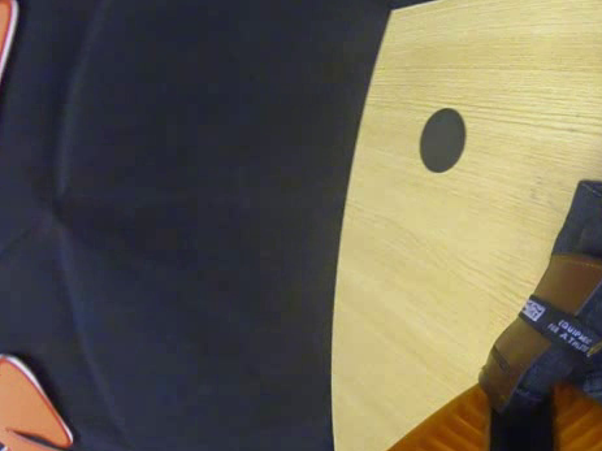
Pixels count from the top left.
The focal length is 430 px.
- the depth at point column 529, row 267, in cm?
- 23.6 cm
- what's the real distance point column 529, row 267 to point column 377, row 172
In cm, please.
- 19.4 cm
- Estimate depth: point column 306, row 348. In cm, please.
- 48.6 cm
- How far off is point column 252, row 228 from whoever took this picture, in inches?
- 15.9 in
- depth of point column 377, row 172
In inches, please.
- 15.5 in
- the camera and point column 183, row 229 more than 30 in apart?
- no
